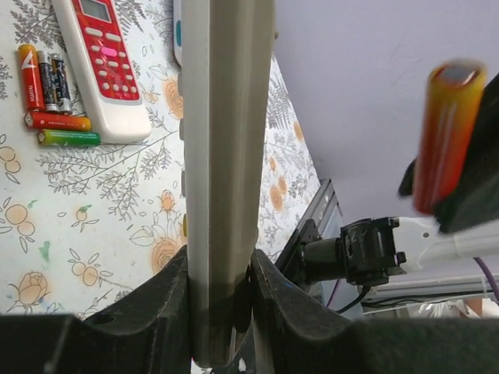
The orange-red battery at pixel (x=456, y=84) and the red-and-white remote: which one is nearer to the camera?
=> The orange-red battery
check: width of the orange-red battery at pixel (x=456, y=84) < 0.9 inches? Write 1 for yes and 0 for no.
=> 1
